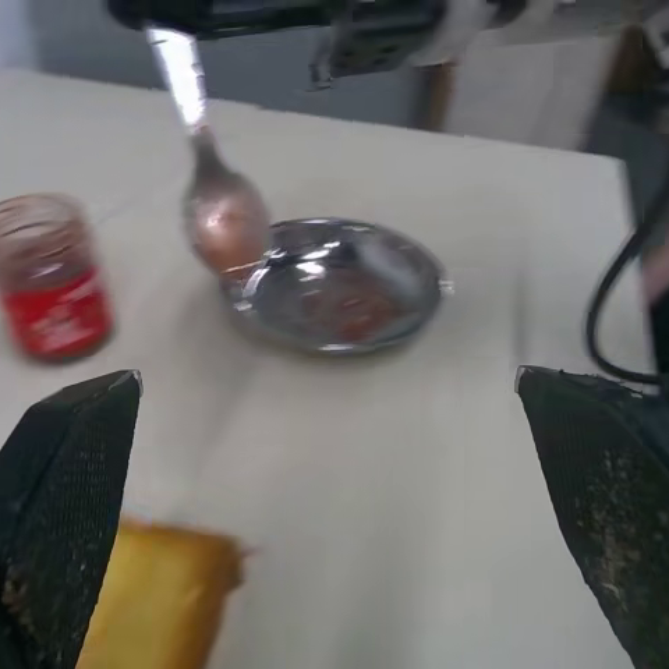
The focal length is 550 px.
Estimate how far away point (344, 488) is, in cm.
24.6
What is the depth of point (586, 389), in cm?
8.1
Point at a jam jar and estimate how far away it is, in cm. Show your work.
Pixel: (32, 237)
Opposite edges: (22, 197), (68, 358)
Apparent size = sqrt((68 - 22)^2 + (358 - 197)^2) = 167 px
Actual size ≈ 8.8 cm
Distance = focal length * actual size / apparent size = 550 * 8.8 / 167 = 29.0 cm
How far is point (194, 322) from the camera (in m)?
0.33
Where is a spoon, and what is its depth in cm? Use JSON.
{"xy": [225, 212], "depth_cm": 19.2}
